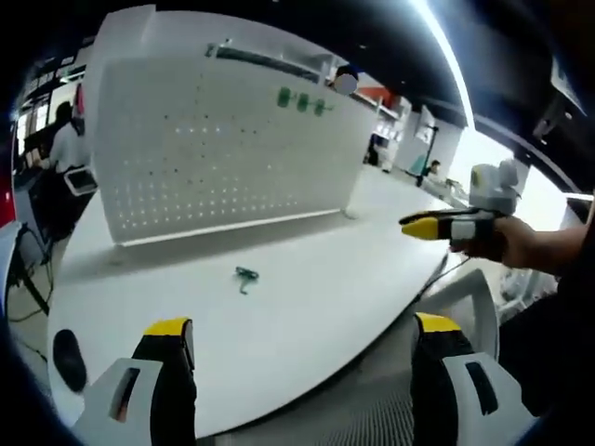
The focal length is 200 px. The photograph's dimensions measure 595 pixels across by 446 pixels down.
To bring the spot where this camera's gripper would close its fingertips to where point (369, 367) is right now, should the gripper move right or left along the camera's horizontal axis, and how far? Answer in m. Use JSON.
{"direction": "right", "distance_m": 0.108}

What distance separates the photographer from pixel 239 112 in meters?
0.320

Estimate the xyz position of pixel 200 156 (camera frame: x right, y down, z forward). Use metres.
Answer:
(-0.189, -0.133, 0.324)

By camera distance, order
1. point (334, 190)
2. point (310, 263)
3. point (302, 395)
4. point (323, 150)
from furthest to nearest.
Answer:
point (334, 190) > point (323, 150) > point (310, 263) > point (302, 395)

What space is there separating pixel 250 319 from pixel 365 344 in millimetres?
188

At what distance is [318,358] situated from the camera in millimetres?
236

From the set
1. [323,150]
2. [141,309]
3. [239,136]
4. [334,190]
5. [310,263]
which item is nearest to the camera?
[141,309]

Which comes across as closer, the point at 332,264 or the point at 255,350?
the point at 255,350

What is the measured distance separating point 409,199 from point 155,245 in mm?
1357

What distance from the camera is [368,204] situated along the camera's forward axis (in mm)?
837

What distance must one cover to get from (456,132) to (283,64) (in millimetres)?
4682

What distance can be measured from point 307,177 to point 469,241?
1.356 ft

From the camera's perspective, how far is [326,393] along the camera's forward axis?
19.0cm

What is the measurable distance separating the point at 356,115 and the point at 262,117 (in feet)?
0.967

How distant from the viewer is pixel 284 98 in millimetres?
352

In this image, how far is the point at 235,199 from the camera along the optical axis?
1.391ft

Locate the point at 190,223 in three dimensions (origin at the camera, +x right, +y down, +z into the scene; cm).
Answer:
(-24.0, -0.8, 38.4)

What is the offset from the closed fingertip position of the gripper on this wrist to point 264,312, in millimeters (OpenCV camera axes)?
(-54, 84, 163)

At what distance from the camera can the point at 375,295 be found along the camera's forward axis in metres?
0.368

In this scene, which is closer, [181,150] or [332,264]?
[181,150]

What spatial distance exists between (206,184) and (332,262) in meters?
0.319

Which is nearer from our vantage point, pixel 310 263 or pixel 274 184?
pixel 310 263

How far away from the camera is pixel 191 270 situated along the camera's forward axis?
1.038ft

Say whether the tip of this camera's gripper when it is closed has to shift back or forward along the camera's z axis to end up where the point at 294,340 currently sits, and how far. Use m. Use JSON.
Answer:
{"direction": "forward", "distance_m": 0.132}

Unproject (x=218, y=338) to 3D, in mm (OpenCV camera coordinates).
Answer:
(-115, 156, 227)

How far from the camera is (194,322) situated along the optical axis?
235 millimetres

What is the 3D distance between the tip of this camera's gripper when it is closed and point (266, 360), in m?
0.165
